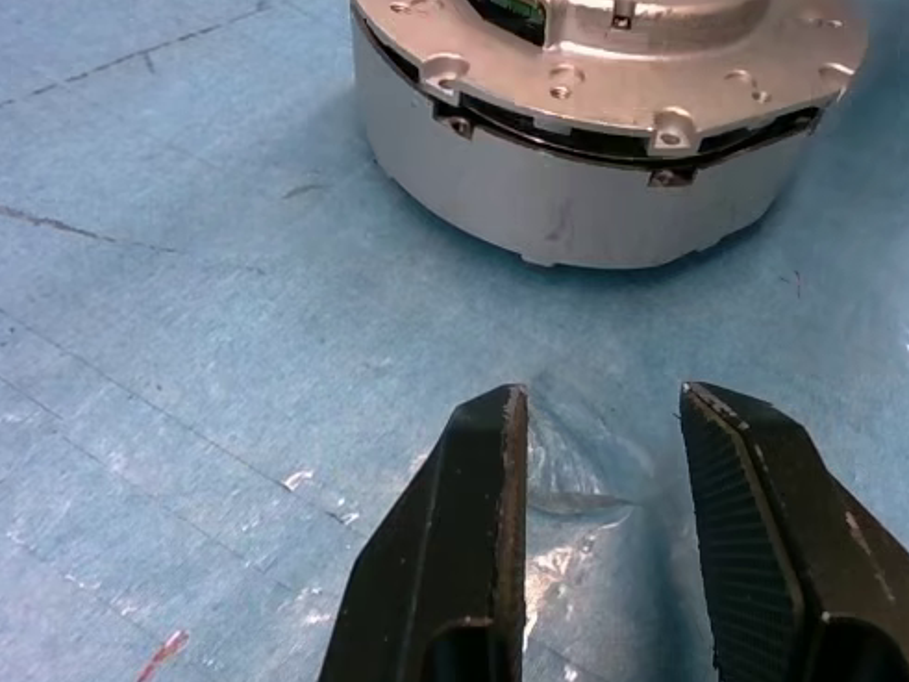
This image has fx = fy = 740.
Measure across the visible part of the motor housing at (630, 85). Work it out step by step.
True size ≈ 8.6 cm
Endpoints: (356, 85), (852, 85)
Size in the image = 852 - 356 = 496 px
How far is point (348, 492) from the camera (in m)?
0.11
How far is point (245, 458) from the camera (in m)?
0.11
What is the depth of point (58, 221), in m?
0.13
